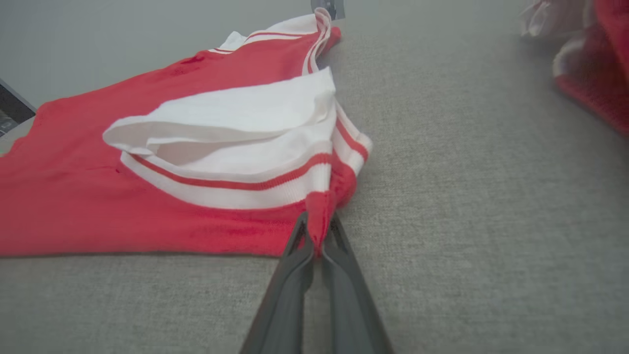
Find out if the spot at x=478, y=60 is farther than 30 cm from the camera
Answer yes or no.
no

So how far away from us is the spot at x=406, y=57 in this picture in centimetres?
18.3 cm

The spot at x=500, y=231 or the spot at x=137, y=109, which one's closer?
the spot at x=500, y=231

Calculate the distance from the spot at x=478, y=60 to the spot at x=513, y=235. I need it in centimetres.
13.0 cm

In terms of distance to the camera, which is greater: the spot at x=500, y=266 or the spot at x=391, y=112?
the spot at x=391, y=112

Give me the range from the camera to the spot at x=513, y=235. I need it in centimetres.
9.0 cm

